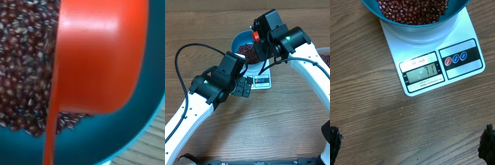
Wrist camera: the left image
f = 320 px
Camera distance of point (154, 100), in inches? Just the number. 7.7
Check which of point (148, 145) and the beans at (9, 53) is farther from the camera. point (148, 145)
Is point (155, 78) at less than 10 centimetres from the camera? no
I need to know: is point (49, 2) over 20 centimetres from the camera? yes
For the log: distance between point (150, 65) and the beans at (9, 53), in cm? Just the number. 10.5
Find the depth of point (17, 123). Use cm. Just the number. 23.7
